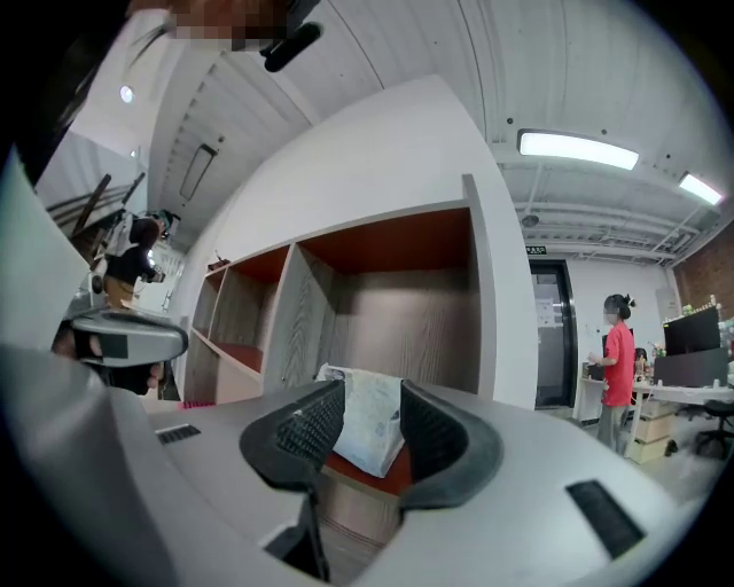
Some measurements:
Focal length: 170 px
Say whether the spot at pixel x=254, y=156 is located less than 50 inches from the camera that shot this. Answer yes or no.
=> No.
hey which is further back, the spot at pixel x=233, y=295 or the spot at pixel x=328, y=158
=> The spot at pixel x=328, y=158.
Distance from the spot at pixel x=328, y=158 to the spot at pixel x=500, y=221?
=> 31.6 inches.
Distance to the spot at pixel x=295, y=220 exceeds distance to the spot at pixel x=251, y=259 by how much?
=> 9.6 inches.
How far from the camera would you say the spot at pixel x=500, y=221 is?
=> 10.4 inches.
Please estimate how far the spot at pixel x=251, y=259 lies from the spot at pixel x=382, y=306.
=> 12.2 inches.
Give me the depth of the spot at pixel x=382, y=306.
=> 12.2 inches.
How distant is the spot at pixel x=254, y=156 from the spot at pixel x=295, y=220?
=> 91.6 inches.
